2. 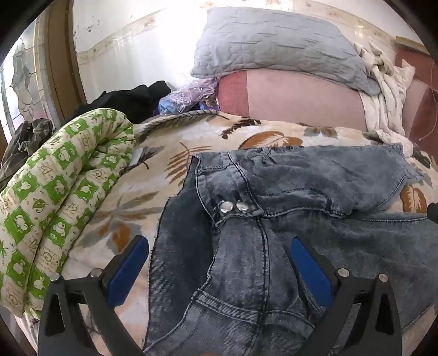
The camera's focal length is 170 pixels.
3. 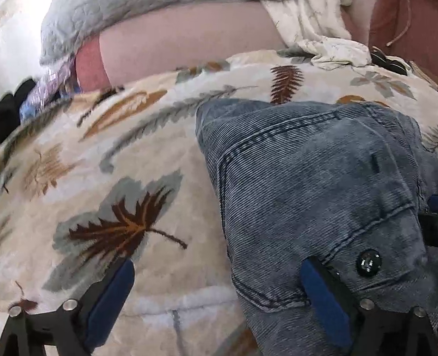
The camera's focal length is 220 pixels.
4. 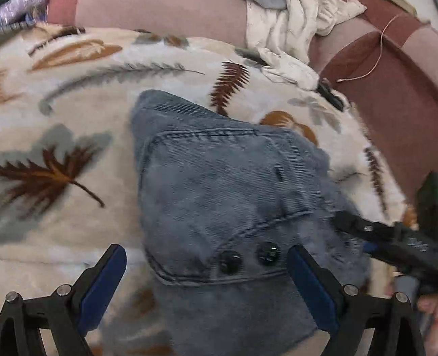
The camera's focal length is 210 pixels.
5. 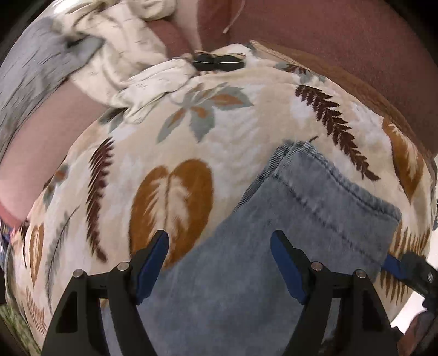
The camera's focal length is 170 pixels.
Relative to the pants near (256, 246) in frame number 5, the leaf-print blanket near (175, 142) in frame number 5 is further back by 9.1 cm.
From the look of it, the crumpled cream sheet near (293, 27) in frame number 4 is 42.6 cm from the camera.
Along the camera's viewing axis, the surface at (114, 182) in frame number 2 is 29.7 cm out.
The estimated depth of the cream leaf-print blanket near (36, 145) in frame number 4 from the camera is 14.8 cm.
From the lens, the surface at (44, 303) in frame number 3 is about 12.4 cm away.
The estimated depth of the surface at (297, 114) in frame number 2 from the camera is 43.6 cm.
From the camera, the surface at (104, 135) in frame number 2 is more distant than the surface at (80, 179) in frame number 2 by 4.5 cm.
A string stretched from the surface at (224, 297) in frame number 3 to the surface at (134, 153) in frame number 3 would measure 19.8 cm.
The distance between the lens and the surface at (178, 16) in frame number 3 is 39.8 cm.
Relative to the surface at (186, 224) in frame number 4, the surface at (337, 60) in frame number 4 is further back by 45.1 cm.
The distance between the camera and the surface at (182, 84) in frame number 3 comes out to 39.0 cm.
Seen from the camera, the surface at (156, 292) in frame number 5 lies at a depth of 13.2 cm.
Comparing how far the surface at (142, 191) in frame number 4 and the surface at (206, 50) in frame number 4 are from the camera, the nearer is the surface at (142, 191) in frame number 4.
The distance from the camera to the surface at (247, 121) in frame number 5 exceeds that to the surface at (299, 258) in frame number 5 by 15.3 cm.
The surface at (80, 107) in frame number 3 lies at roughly 41.2 cm from the camera.
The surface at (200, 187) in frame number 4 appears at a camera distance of 13.0 cm.
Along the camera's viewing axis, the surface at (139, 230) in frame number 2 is 21.2 cm out.
